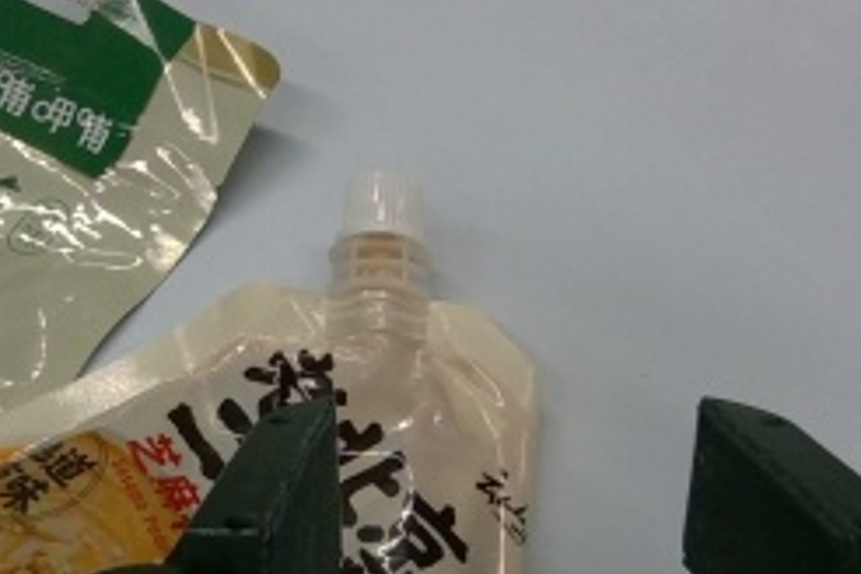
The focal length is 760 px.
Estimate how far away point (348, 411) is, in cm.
16.0
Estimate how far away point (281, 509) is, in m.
0.074
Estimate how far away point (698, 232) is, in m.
0.189
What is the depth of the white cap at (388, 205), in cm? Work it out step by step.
Actual size ≈ 1.8 cm
Opposite edges: (347, 202), (420, 209)
Apparent size = √((420 - 347)² + (209 - 202)²) = 73 px
Depth = focal length · actual size / apparent size = 760 · 1.8 / 73 = 18.7 cm
